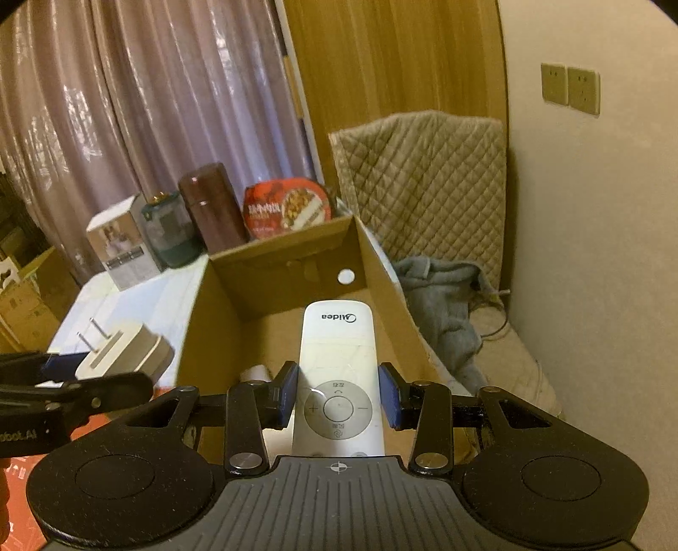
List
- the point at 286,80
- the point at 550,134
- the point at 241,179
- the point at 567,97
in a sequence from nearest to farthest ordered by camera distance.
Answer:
the point at 567,97
the point at 550,134
the point at 286,80
the point at 241,179

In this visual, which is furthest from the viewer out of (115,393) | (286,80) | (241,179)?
(241,179)

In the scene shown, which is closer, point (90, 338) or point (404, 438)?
point (404, 438)

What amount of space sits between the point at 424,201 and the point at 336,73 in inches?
13.83

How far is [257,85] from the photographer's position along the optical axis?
3.936 ft

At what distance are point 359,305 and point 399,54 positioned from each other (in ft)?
2.13

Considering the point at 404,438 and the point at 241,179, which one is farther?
the point at 241,179

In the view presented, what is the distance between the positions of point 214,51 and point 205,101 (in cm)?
24.5

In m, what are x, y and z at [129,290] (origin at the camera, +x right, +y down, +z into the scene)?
(-0.506, -0.008, 0.652)

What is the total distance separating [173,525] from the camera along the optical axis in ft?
0.12

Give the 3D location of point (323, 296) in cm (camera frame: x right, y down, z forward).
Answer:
(-2.2, 0.3, 48.3)

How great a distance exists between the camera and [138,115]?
1.11 meters

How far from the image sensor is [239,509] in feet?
0.14

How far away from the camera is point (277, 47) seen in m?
1.06

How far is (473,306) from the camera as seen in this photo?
2.707ft

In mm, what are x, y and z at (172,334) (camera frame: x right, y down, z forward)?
(-292, 72, 505)

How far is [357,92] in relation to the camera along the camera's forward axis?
1.911ft

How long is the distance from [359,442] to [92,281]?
3.222ft

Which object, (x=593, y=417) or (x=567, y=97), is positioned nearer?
(x=567, y=97)

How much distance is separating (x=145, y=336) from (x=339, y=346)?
0.373 ft

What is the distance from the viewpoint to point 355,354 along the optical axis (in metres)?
0.14

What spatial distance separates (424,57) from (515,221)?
1.660 ft

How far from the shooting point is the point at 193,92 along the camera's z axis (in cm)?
112.7
